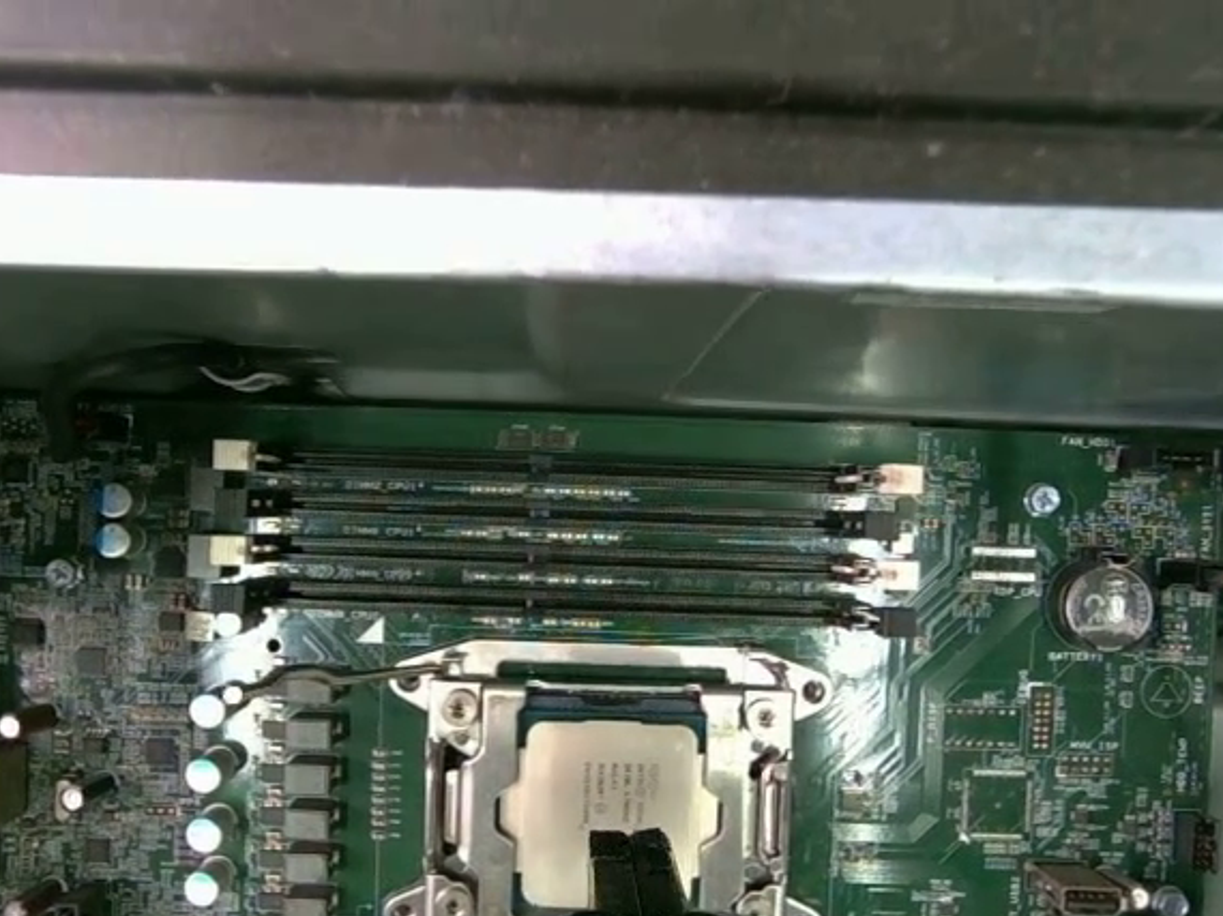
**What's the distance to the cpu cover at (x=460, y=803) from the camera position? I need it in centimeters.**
19.2 cm

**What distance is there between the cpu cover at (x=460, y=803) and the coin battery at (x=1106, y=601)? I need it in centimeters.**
15.4 cm

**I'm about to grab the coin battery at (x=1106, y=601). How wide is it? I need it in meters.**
0.024 m

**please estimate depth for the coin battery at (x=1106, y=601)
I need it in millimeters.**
193 mm

